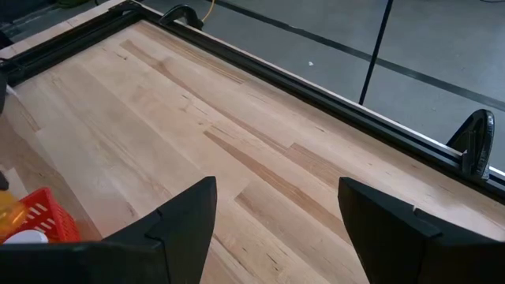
The basket near (x=50, y=220), left or right of the fingertips, and how much? -> Left 0.225 m
Where along the depth axis is the basket near (x=50, y=220), counting from the camera? -> 0.262 m
gripper cam: up or down to line up with the basket near (x=50, y=220)? -> Down
